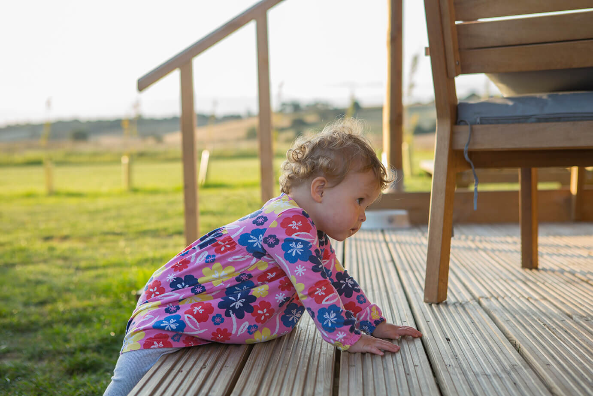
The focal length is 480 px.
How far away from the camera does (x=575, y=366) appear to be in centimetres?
93

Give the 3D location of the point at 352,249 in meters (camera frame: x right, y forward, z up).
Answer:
(0.26, 2.19, -0.24)

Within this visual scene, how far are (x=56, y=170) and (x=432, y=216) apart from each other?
419 inches

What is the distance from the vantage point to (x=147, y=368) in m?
1.03

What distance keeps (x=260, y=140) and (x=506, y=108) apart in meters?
1.14

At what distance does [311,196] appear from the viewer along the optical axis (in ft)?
3.80

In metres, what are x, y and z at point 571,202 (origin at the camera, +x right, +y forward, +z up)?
(1.63, 2.82, -0.02)

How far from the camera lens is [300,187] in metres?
1.18

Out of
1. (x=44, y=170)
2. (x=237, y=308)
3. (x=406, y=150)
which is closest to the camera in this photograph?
(x=237, y=308)

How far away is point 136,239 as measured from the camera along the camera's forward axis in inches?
168

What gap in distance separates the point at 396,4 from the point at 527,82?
1.54 meters

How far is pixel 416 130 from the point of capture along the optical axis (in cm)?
817

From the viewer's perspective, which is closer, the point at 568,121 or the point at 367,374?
the point at 367,374

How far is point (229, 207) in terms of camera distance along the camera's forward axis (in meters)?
5.68

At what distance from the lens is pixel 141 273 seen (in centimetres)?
235

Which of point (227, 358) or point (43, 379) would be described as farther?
point (43, 379)

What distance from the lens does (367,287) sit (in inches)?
62.4

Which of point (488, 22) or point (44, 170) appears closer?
point (488, 22)

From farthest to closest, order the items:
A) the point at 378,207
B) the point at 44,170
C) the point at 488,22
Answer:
1. the point at 44,170
2. the point at 378,207
3. the point at 488,22

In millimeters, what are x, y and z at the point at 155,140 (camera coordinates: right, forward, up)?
(-3080, 10391, 1248)

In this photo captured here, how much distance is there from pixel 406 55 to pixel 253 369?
6379 millimetres

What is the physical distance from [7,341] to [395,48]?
2.45 m

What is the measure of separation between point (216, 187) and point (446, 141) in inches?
259
